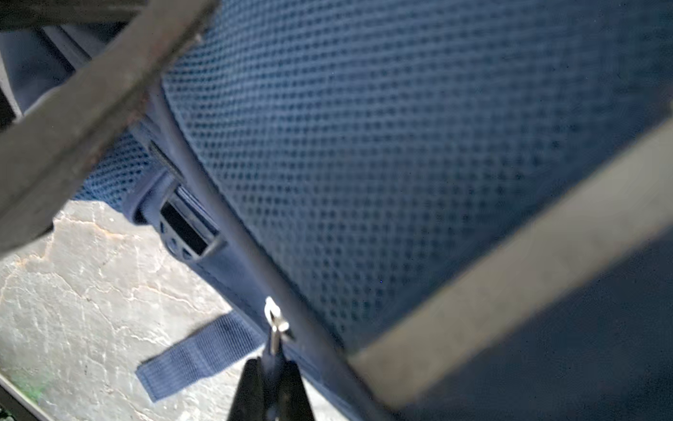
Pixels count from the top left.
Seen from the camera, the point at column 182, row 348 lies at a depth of 20 centimeters.
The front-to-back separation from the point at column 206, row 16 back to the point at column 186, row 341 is 13 centimeters.
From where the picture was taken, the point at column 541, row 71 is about 6 centimeters away.
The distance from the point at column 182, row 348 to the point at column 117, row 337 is 6 centimeters.
